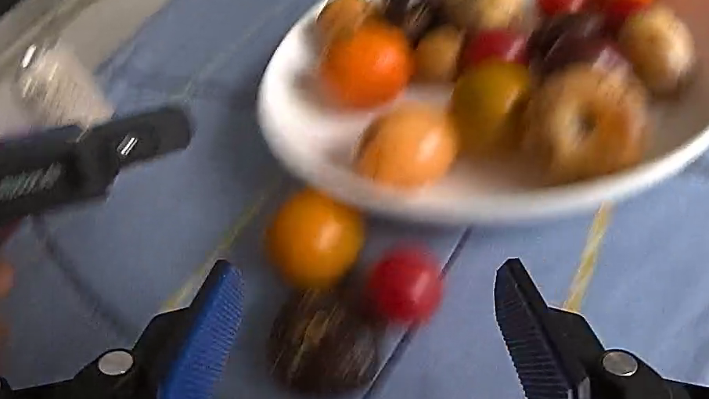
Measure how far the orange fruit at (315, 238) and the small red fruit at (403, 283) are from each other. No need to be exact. 4 cm.
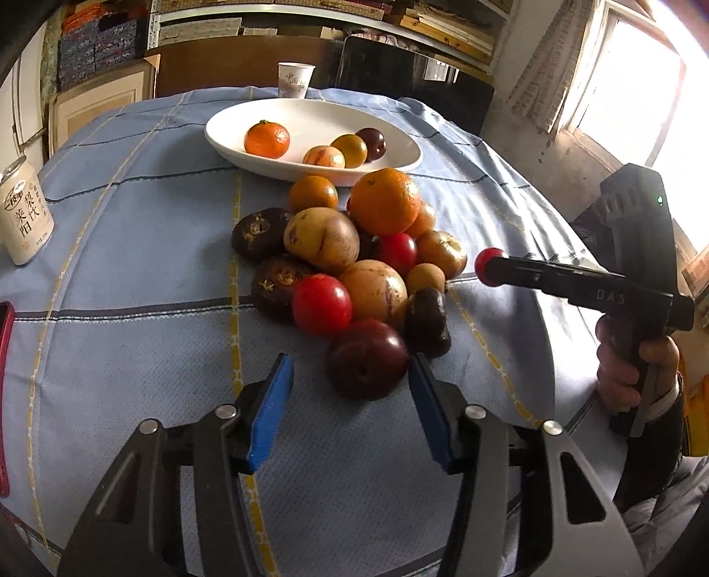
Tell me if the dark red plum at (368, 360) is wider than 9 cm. No.
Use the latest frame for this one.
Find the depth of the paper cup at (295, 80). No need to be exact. 40 cm.
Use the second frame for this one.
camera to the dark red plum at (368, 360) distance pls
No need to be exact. 11 cm.
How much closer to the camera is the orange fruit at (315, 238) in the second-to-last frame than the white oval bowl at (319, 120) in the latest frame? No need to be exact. 18 cm.
